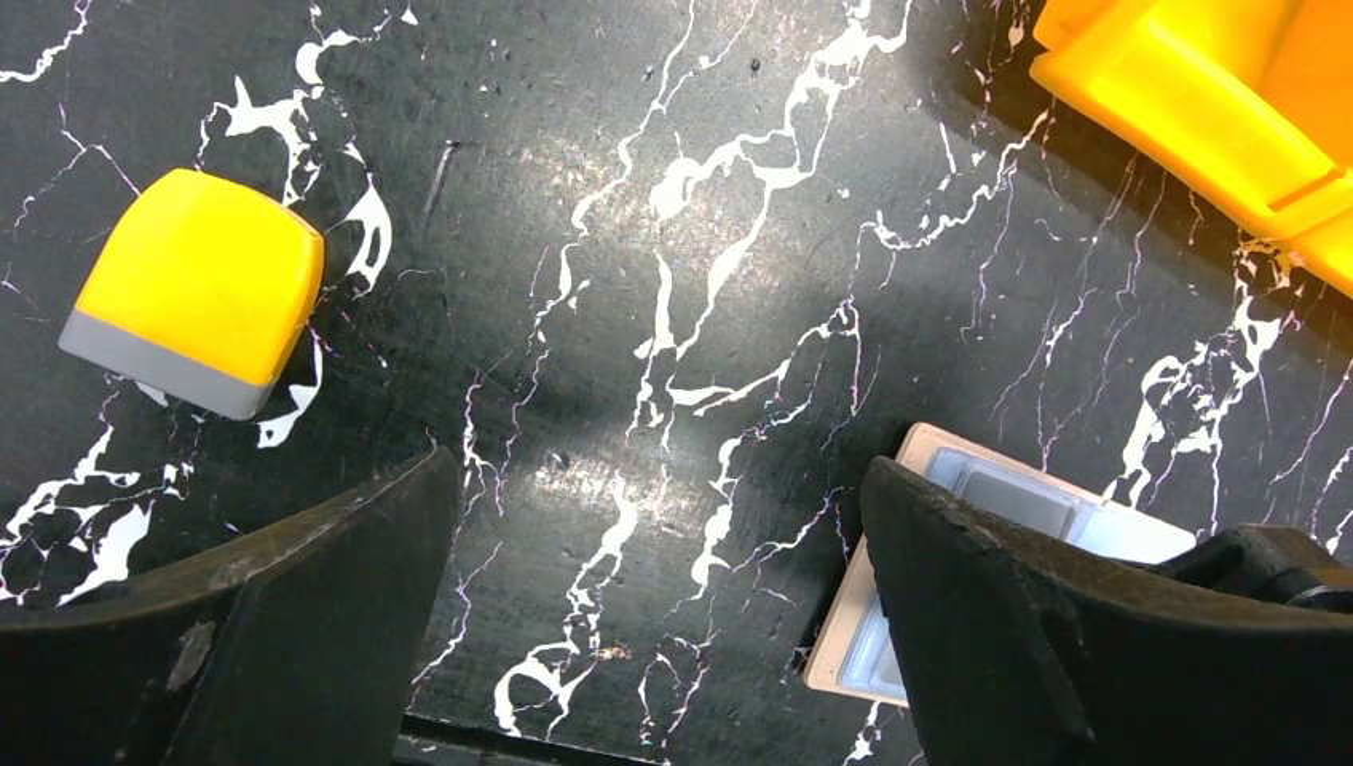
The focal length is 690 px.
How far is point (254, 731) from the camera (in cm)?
7.8
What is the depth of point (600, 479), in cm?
22.0
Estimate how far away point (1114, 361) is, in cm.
26.8
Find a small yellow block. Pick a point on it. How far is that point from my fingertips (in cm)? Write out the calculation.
Where the fingertips would meet: at (653, 472), depth ≈ 14.9 cm
Small yellow block: at (195, 304), depth ≈ 16.2 cm
Forward = object depth - fingertip depth = 16.2 - 14.9 = 1.3 cm
Right of the fingertips ≈ -10.9 cm
Down from the fingertips ≈ -3.8 cm
Total distance = √(forward² + right² + down²) = √(1.3² + (-10.9)² + (-3.8)²) = 11.6 cm
